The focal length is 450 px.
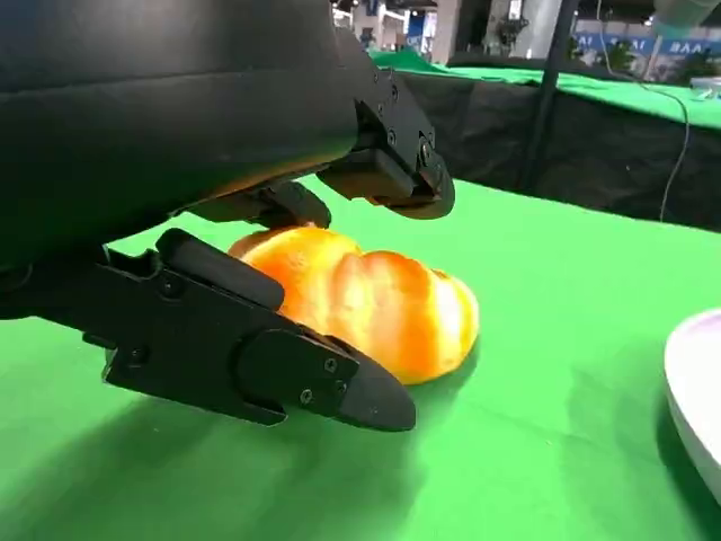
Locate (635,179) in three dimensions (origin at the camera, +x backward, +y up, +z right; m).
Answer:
(-0.765, 0.161, 0.468)

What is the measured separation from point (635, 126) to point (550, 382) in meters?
0.730

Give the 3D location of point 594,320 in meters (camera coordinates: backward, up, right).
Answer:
(-0.226, -0.025, 0.116)

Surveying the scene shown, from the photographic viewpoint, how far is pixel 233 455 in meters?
0.133

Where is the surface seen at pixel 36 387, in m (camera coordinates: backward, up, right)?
(-0.153, -0.040, -0.115)

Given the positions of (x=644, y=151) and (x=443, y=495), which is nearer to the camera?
(x=443, y=495)

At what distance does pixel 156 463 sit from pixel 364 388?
70mm

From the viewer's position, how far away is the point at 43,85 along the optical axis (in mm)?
52

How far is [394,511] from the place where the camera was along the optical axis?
0.120 meters

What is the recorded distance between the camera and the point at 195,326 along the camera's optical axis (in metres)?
0.084

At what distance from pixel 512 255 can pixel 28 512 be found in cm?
27.3

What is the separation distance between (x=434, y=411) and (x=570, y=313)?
4.54 inches

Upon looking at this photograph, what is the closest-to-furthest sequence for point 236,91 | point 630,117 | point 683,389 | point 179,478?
1. point 236,91
2. point 179,478
3. point 683,389
4. point 630,117

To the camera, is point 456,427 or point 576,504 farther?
point 456,427

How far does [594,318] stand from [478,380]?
93mm

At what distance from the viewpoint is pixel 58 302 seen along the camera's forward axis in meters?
0.071

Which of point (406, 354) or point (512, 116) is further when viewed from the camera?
point (512, 116)

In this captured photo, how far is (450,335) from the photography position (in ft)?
0.504

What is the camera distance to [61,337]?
0.179 metres

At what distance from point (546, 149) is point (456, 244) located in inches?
23.25

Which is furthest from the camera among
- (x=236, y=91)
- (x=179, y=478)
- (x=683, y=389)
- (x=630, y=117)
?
(x=630, y=117)

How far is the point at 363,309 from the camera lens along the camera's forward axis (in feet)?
0.453

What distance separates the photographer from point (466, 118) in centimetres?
83.8
